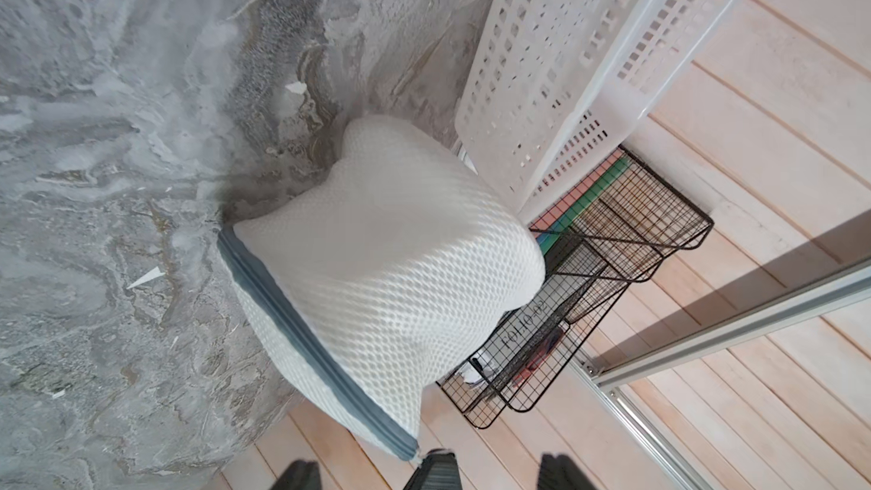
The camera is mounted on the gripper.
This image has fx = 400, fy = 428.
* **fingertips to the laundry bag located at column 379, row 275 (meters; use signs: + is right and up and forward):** -0.021, +0.002, +0.082
